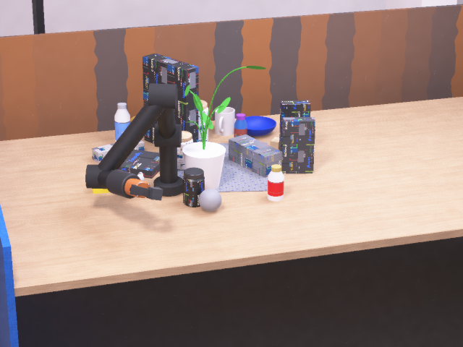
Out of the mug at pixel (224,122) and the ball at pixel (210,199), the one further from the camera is the mug.
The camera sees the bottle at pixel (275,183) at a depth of 319 cm.
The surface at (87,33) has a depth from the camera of 371 cm.
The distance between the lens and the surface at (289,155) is 337 cm.
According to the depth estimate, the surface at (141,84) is 384 cm from the camera.
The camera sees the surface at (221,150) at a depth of 325 cm.
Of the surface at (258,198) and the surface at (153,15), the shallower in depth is the surface at (258,198).
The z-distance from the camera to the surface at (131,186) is 290 cm.
